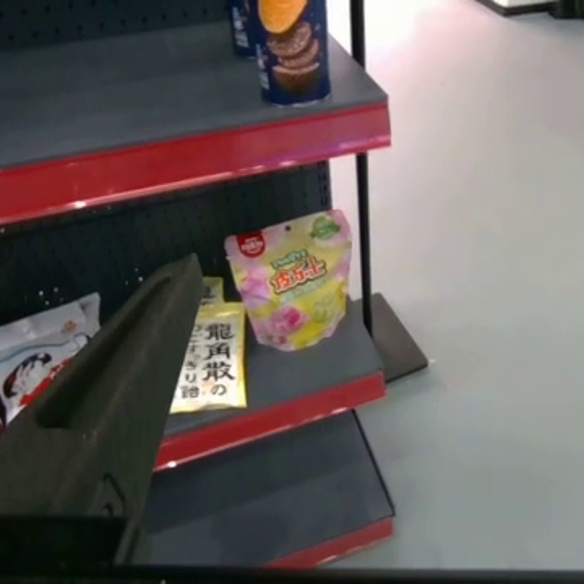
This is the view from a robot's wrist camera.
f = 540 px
> To pick up the snack packets at column 284, row 279, how wide is it across?
A: 0.16 metres B: 0.27 metres
A: 0.16 metres
